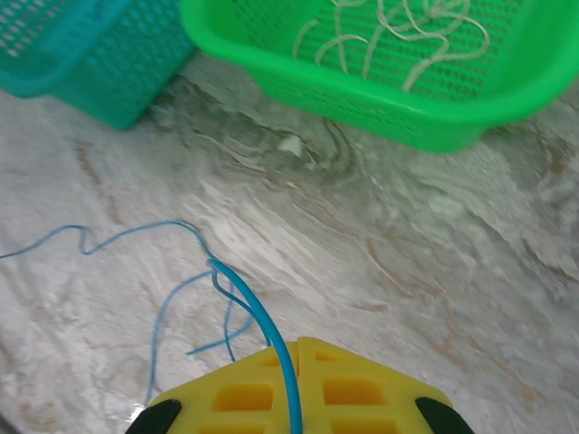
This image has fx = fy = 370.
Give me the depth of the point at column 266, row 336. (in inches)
The depth is 10 inches.
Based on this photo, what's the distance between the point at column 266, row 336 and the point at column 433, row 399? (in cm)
Looks like 21 centimeters.
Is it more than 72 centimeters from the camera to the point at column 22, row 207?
No
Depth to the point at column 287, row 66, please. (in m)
Looks like 0.22 meters.
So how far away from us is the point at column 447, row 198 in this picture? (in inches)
The camera is 11 inches from the point at column 447, row 198.
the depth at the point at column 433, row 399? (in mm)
Maybe 63 millimeters.
